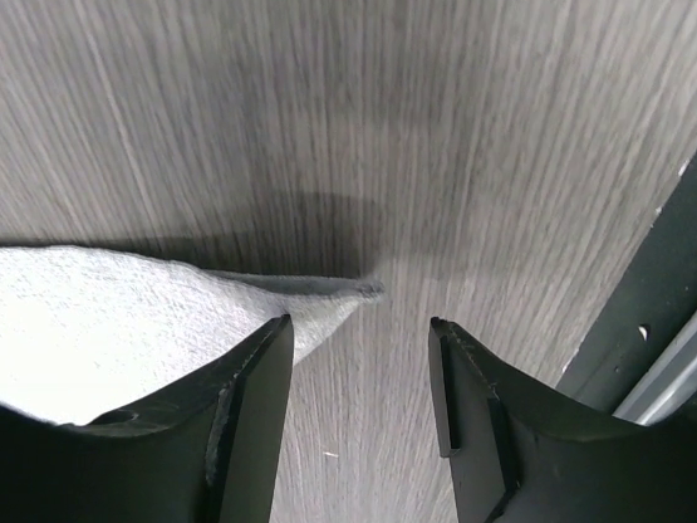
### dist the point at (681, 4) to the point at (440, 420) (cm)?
Approximately 11.5 cm.

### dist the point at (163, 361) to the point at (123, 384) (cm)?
Approximately 4.0 cm.

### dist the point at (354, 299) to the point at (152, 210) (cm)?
Approximately 7.3 cm.

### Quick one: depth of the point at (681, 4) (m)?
0.100 m, roughly.

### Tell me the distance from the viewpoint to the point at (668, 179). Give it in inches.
Estimated at 5.0 in.

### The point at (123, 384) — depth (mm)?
Looks like 246 mm.

